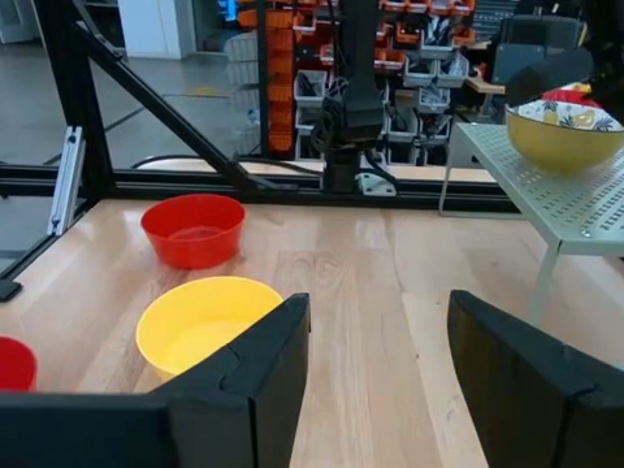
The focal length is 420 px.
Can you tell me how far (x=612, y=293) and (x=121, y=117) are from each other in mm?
3757

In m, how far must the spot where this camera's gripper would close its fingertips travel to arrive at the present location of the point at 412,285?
0.375

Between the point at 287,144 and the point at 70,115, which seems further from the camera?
the point at 287,144

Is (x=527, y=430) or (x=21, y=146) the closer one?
(x=527, y=430)

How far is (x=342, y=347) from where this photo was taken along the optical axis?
0.384m

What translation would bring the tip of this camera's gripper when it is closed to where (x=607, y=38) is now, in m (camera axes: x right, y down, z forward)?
(0.184, -0.152, 0.164)

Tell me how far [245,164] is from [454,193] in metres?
0.369

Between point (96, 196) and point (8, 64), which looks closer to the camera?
point (96, 196)

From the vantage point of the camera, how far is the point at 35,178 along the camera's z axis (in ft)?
2.150

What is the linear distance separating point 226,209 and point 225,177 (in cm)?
9.7

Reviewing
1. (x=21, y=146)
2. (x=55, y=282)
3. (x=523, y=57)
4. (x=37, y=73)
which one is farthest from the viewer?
(x=37, y=73)

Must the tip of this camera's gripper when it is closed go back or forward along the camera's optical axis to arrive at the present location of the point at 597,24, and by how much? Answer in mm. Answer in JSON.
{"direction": "forward", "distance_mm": 166}

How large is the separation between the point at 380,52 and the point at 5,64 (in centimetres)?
494.2

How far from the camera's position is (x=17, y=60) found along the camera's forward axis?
5120 mm

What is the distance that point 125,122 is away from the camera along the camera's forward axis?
349.0 cm

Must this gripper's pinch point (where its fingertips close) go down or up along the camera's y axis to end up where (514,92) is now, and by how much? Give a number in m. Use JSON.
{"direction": "up", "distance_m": 0.119}

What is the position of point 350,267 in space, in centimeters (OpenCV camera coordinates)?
(4.6, 3.9, 49.7)

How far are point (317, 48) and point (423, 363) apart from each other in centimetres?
216.1

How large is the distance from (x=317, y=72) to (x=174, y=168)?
1650 millimetres

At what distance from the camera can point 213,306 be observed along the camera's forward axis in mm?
398

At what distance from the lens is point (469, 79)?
2061mm

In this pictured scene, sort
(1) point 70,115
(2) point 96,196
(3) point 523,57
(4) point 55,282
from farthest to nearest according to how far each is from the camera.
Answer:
(3) point 523,57 > (2) point 96,196 > (1) point 70,115 > (4) point 55,282

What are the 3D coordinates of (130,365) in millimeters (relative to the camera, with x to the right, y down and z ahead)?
(-153, 112, 363)

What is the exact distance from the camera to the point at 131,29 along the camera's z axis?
459.7cm

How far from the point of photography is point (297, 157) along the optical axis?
241.1 cm

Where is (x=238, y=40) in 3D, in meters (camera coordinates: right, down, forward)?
(-0.424, -1.123, 2.468)

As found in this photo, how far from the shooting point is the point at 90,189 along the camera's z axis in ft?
2.061
